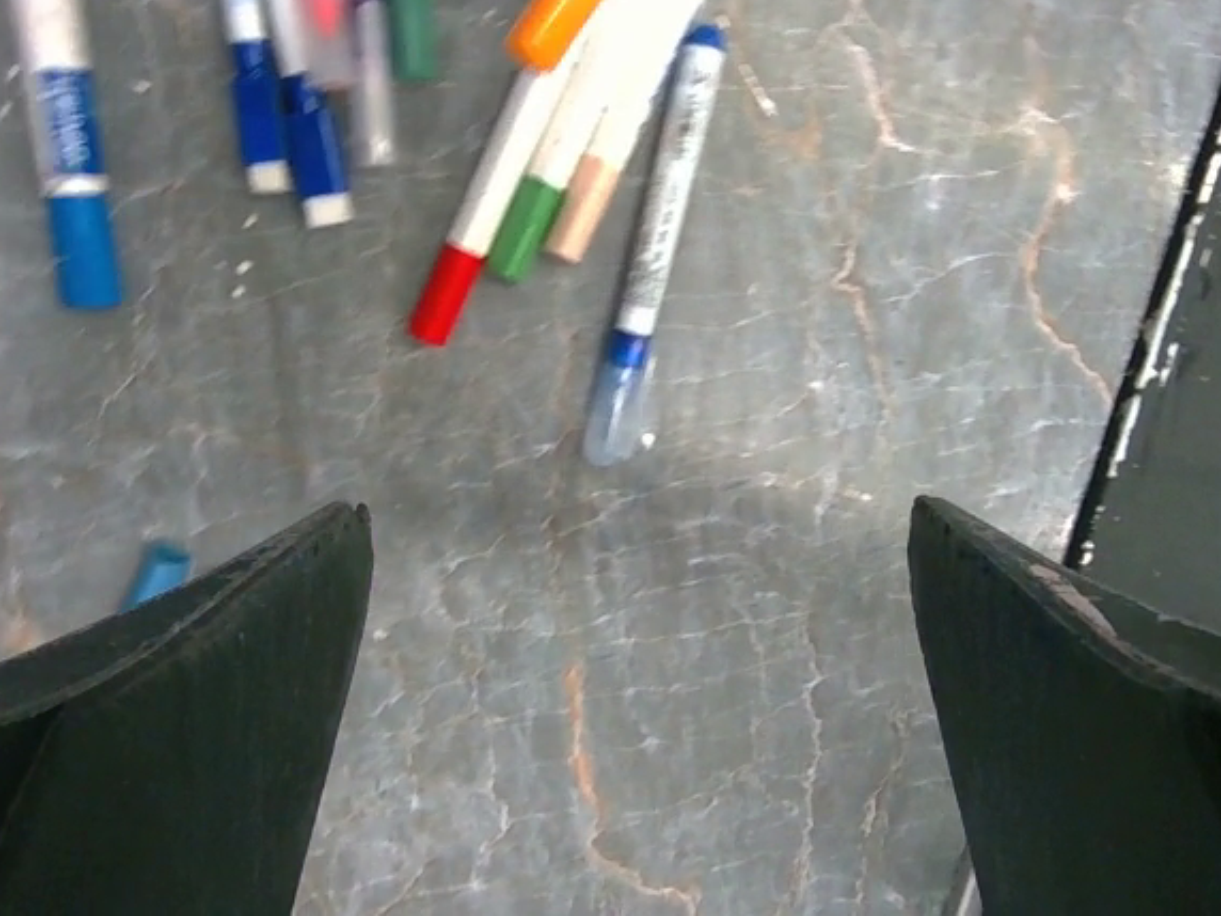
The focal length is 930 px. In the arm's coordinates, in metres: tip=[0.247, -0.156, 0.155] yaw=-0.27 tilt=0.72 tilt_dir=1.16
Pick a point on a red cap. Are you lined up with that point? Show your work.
Red cap: pixel (462, 265)
Going straight down, the gripper lands at: (585, 387)
Offset right in the image ≈ -0.036 m
Offset up in the image ≈ 0.039 m
Image right, in the arm's axes = (cos(yaw), sin(yaw)) = (cos(-0.27), sin(-0.27)) = (0.964, -0.267)
Image up, in the arm's axes = (-sin(yaw), cos(yaw)) = (0.267, 0.964)
Move = offset right * image right + offset up * image up = -0.036 * (0.964, -0.267) + 0.039 * (0.267, 0.964) = (-0.024, 0.047) m
New position = tip + move = (0.247, -0.156) + (-0.024, 0.047) = (0.223, -0.109) m
Distance to move = sqrt((-0.024)^2 + 0.047^2) = 0.053 m
Lined up (within 0.02 m)? 0.053 >= 0.02, so no
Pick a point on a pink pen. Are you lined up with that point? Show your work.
Pink pen: pixel (336, 62)
Going straight down, the gripper lands at: (585, 387)
Offset right in the image ≈ -0.068 m
Offset up in the image ≈ 0.094 m
Image right, in the arm's axes = (cos(yaw), sin(yaw)) = (cos(-0.27), sin(-0.27)) = (0.964, -0.267)
Image up, in the arm's axes = (-sin(yaw), cos(yaw)) = (0.267, 0.964)
Move = offset right * image right + offset up * image up = -0.068 * (0.964, -0.267) + 0.094 * (0.267, 0.964) = (-0.040, 0.109) m
New position = tip + move = (0.247, -0.156) + (-0.040, 0.109) = (0.207, -0.047) m
Distance to move = sqrt((-0.040)^2 + 0.109^2) = 0.116 m
Lined up (within 0.02 m)? 0.116 >= 0.02, so no
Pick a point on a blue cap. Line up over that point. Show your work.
Blue cap: pixel (90, 291)
Going straight down, the gripper lands at: (585, 387)
Offset right in the image ≈ -0.138 m
Offset up in the image ≈ 0.033 m
Image right, in the arm's axes = (cos(yaw), sin(yaw)) = (cos(-0.27), sin(-0.27)) = (0.964, -0.267)
Image up, in the arm's axes = (-sin(yaw), cos(yaw)) = (0.267, 0.964)
Move = offset right * image right + offset up * image up = -0.138 * (0.964, -0.267) + 0.033 * (0.267, 0.964) = (-0.124, 0.069) m
New position = tip + move = (0.247, -0.156) + (-0.124, 0.069) = (0.123, -0.087) m
Distance to move = sqrt((-0.124)^2 + 0.069^2) = 0.142 m
Lined up to begin with (within 0.02 m)? 0.142 >= 0.02, so no
